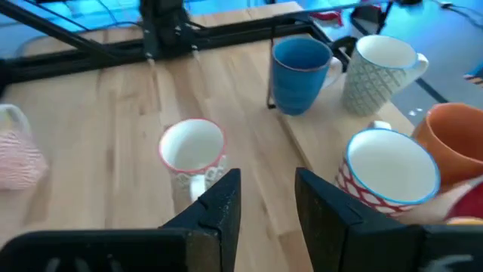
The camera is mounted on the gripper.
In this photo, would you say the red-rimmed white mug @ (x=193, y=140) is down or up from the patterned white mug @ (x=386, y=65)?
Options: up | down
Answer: down
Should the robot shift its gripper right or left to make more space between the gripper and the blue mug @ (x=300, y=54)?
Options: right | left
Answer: left
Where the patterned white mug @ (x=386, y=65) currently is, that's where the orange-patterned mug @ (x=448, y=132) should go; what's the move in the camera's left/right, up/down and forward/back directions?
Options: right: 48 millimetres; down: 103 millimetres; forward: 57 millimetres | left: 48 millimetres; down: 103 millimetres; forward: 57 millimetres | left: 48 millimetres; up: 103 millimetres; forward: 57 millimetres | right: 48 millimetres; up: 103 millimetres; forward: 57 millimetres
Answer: left: 48 millimetres; up: 103 millimetres; forward: 57 millimetres
